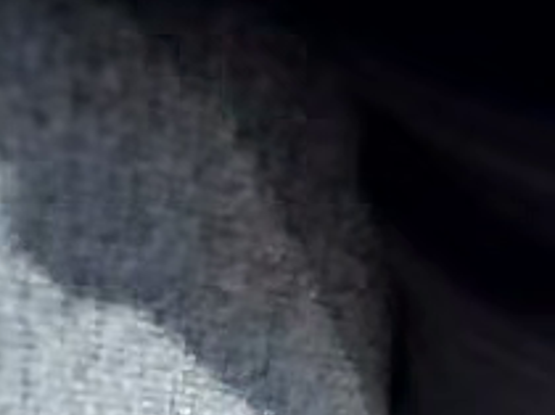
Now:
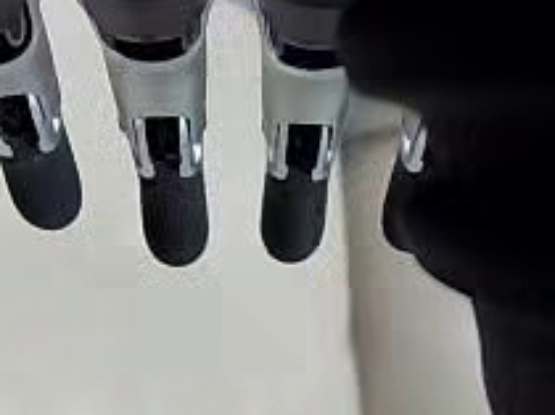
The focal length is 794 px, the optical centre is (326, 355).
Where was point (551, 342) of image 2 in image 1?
on the gripper
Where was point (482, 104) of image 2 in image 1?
on the gripper
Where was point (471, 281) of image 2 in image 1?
on the gripper
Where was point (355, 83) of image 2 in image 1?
on the gripper
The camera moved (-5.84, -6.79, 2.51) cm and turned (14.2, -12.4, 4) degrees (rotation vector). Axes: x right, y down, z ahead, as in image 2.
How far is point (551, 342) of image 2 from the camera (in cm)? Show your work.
In image 1: it moves with the camera, so can't triangulate
Depth ≈ 6.0 cm
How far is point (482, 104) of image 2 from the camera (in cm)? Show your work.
In image 1: it moves with the camera, so can't triangulate
Depth ≈ 5.7 cm
